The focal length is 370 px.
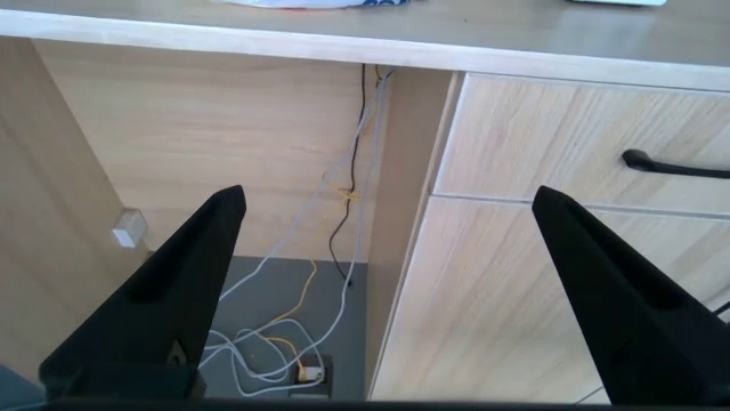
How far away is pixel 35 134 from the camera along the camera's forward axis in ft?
2.656

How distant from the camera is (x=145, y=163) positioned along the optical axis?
3.295 feet

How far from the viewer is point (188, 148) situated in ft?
3.159

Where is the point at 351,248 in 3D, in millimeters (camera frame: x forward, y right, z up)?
(1217, -46, -101)

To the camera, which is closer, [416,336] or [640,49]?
[640,49]

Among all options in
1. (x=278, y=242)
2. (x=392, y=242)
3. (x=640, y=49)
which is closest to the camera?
(x=640, y=49)

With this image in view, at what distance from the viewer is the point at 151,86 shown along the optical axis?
33.14 inches

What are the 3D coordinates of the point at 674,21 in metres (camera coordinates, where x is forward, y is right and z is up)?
(0.325, 0.255, 0.163)

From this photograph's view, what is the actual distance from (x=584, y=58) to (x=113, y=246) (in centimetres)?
118.1

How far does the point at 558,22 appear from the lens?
12.20 inches

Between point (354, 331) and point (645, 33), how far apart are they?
985 mm

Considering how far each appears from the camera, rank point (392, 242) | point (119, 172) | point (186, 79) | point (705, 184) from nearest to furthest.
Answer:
point (705, 184) < point (392, 242) < point (186, 79) < point (119, 172)

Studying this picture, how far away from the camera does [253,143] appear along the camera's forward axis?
942mm

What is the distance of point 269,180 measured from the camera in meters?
1.032

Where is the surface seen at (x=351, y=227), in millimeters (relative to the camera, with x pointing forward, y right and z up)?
(1146, -43, -35)

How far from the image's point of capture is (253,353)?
42.43 inches

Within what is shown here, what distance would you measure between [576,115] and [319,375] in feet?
3.100

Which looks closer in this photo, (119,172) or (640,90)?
(640,90)

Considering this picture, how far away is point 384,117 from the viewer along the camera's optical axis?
842 mm

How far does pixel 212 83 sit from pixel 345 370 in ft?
2.594

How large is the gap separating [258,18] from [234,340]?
1.001 m

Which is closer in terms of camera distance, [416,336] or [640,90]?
[640,90]

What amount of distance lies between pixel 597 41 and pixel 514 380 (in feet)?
2.006
